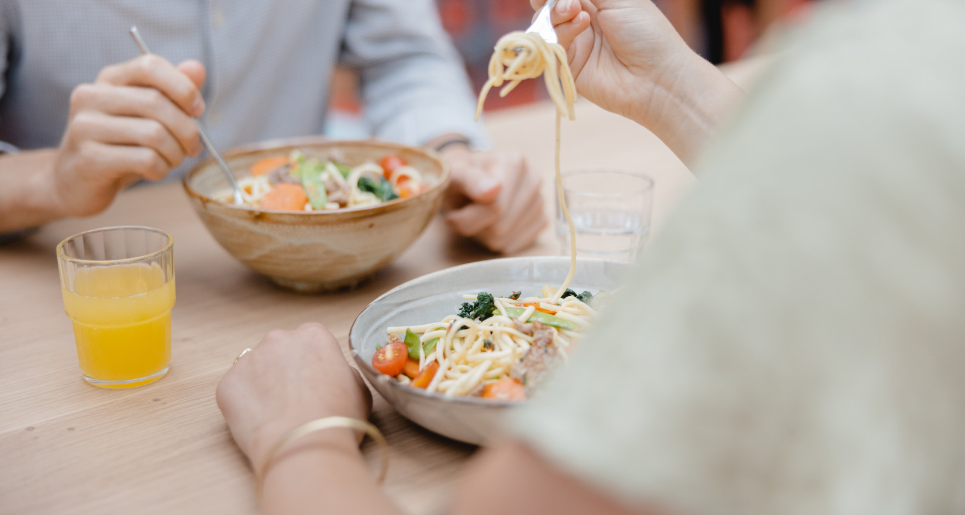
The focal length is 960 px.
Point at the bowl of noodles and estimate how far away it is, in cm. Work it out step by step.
Location: (478, 337)
Edges: (369, 381), (632, 265)
Apparent size = sqrt((632 - 369)^2 + (381 - 265)^2) = 287 px
Physical size ≈ 18.0 cm
Depth = focal length * physical size / apparent size = 960 * 18.0 / 287 = 60.2 cm
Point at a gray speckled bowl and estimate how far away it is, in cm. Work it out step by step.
Location: (447, 302)
Edges: (375, 387), (623, 262)
Apparent size = sqrt((623 - 375)^2 + (387 - 262)^2) = 278 px
Physical size ≈ 18.4 cm
Depth = focal length * physical size / apparent size = 960 * 18.4 / 278 = 63.5 cm
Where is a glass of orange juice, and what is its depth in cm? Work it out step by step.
Location: (119, 302)
Edges: (113, 227), (126, 387)
Apparent size = sqrt((126 - 113)^2 + (387 - 227)^2) = 161 px
Physical size ≈ 10.3 cm
Depth = focal length * physical size / apparent size = 960 * 10.3 / 161 = 61.4 cm
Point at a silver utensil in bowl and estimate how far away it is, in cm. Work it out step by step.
Location: (200, 127)
Edges: (130, 29), (243, 200)
Apparent size = sqrt((243 - 130)^2 + (200 - 29)^2) = 205 px
Physical size ≈ 16.0 cm
Depth = focal length * physical size / apparent size = 960 * 16.0 / 205 = 74.9 cm
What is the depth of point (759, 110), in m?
0.357
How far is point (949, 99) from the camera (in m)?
0.341
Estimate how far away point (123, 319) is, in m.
0.606
